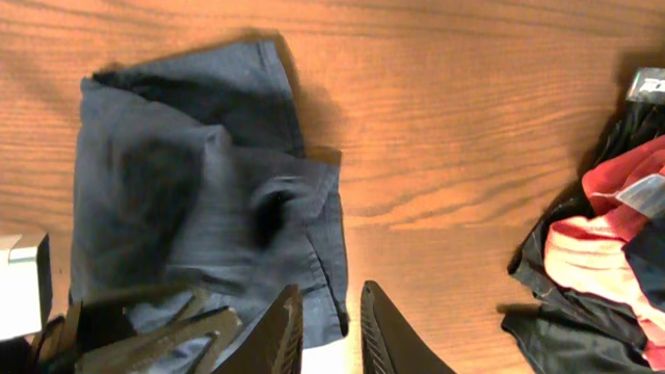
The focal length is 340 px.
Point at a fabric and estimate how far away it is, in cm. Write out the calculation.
Position in the image: (209, 211)
Edges: (73, 216), (337, 193)
Apparent span = sqrt((337 - 73)^2 + (216 - 193)^2) = 265 px
True span ≈ 25.3 cm
Depth = focal length * true span / apparent span = 340 * 25.3 / 265 = 32.5 cm
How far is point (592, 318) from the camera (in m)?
0.345
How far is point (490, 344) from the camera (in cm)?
36.3
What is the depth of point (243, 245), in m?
0.316
